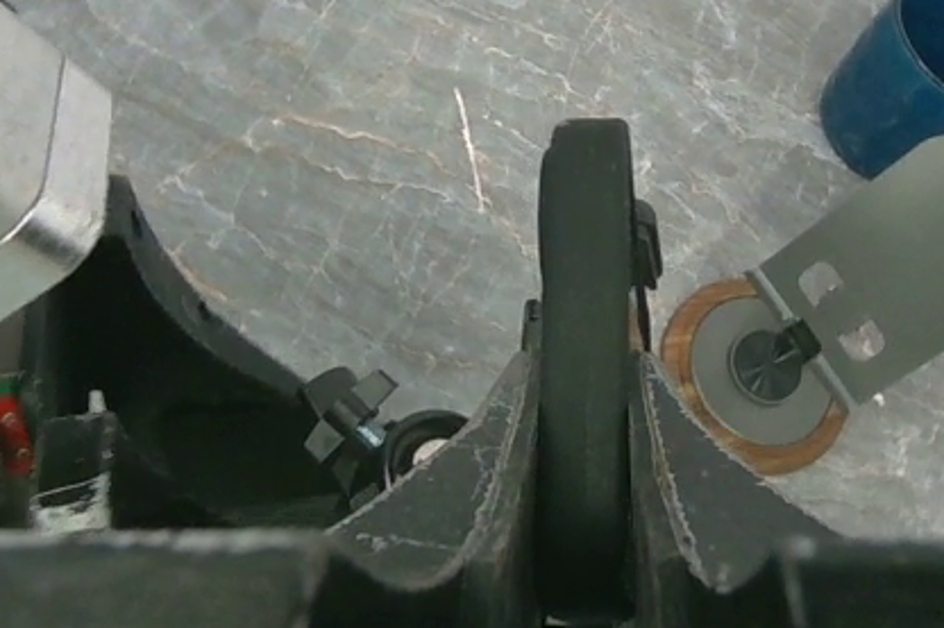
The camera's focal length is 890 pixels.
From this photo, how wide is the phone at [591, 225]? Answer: 1.3 cm
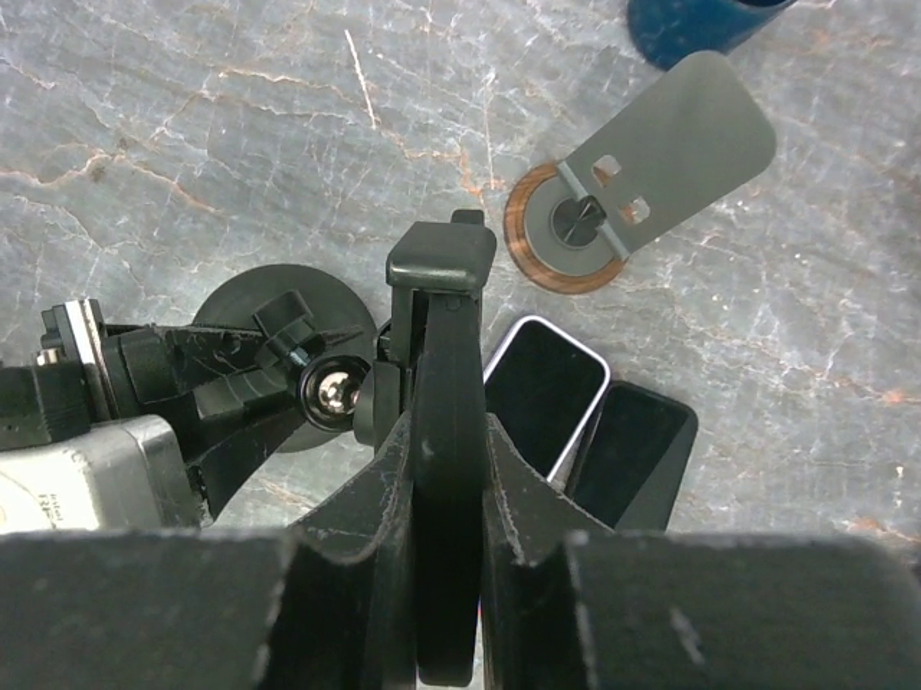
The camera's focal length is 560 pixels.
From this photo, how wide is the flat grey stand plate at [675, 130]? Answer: 9.0 cm
